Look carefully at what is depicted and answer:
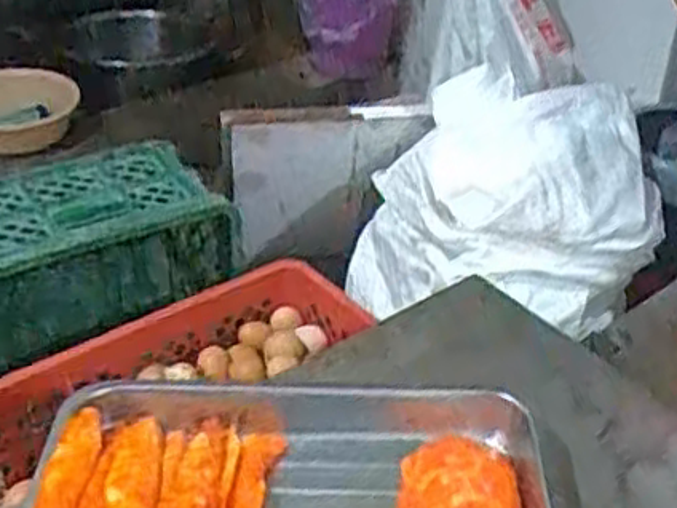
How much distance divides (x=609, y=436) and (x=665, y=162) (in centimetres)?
62.6

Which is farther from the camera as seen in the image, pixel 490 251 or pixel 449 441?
pixel 490 251

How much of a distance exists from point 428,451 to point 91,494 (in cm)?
24.2

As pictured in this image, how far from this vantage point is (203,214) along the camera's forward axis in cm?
125.0

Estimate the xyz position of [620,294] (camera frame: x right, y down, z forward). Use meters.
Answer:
(0.327, 0.047, 1.101)

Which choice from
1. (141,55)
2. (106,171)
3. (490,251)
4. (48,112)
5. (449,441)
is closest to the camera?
(449,441)

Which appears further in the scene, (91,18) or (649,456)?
(91,18)

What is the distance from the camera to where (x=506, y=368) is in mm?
847

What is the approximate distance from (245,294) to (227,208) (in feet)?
0.375

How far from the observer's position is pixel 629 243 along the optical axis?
1089mm

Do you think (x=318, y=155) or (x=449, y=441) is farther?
(x=318, y=155)

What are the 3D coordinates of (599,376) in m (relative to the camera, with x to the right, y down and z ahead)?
(0.227, 0.106, 0.827)

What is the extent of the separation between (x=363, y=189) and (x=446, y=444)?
693 millimetres

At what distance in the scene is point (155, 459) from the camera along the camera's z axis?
0.683 meters

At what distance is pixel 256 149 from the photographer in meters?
1.252

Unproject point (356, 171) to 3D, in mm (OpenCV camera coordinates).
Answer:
(26, -115, 1336)

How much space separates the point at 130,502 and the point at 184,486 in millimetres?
46

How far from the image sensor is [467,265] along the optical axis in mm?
1070

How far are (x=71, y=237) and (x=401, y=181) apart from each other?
1.410 feet

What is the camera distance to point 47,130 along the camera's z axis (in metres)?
2.353

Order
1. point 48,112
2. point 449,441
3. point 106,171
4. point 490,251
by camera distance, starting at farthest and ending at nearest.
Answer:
point 48,112 > point 106,171 > point 490,251 > point 449,441

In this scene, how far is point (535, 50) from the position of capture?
2.089 m

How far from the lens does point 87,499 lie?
0.637 metres
